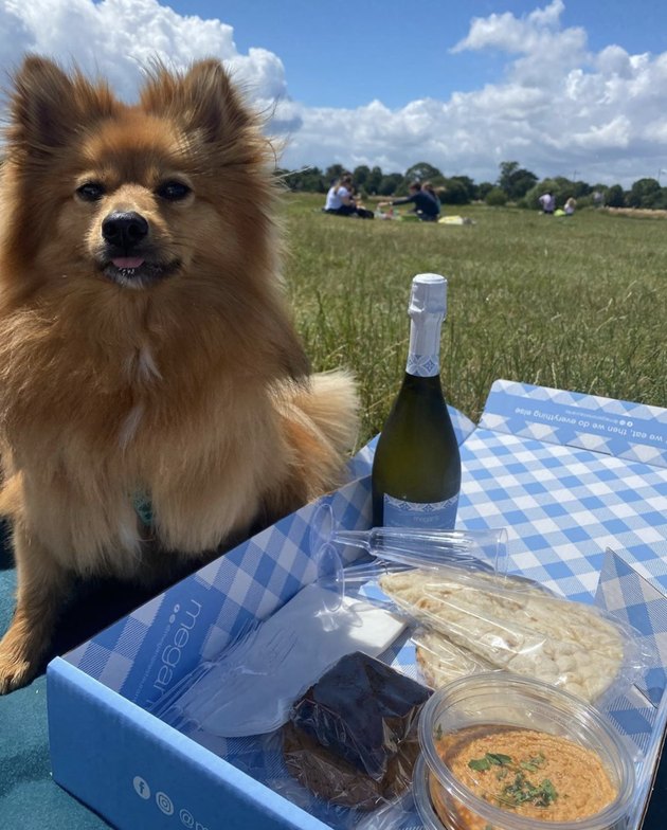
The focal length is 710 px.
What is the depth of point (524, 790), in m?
0.372
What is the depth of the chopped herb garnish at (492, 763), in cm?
39.3
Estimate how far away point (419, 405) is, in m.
0.704
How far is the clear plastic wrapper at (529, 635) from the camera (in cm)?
52.9
